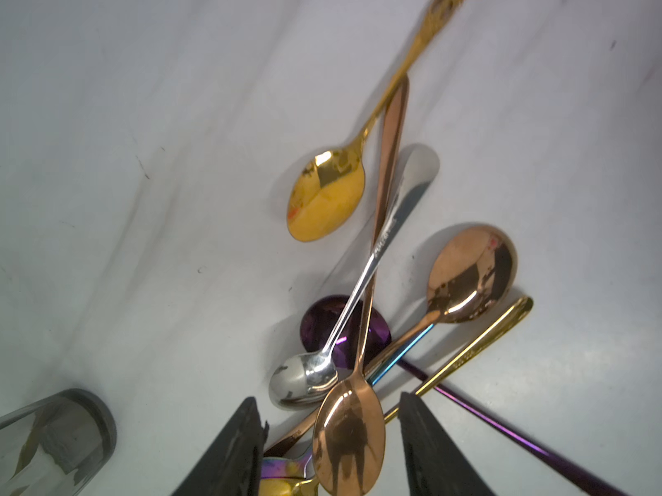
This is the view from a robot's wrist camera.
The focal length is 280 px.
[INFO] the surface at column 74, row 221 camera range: 175 mm.
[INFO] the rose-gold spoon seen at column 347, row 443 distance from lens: 139 mm.
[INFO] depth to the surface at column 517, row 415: 156 mm.
